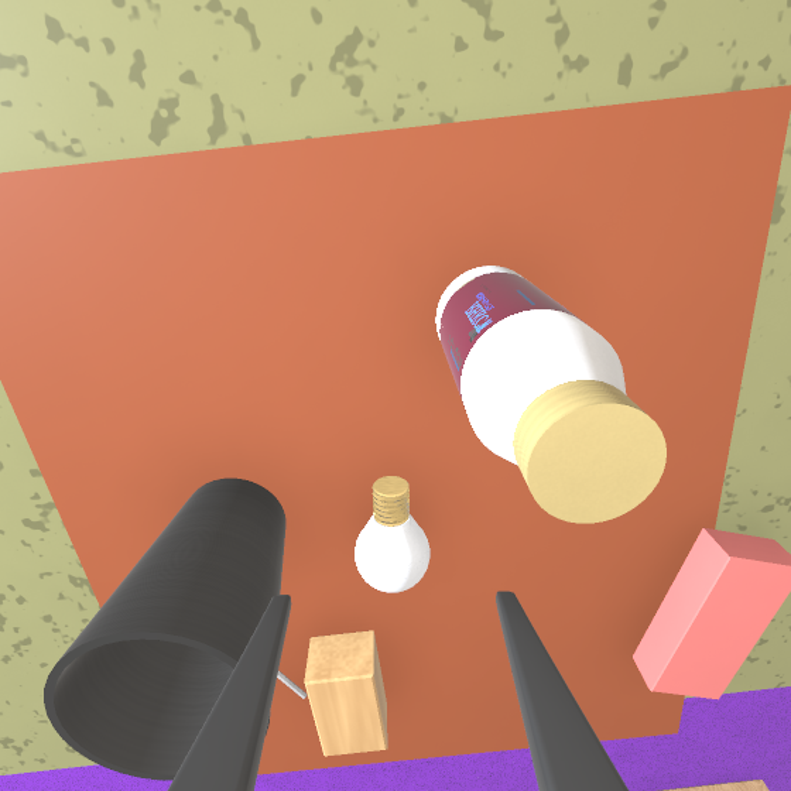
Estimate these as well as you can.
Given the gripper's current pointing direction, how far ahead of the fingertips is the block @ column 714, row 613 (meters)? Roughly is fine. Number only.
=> 0.08
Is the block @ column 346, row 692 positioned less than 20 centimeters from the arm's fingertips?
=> yes
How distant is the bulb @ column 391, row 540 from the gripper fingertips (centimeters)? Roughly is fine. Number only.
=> 9
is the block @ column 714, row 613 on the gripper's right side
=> yes
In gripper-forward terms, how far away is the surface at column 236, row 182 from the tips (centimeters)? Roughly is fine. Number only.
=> 11
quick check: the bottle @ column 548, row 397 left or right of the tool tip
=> right
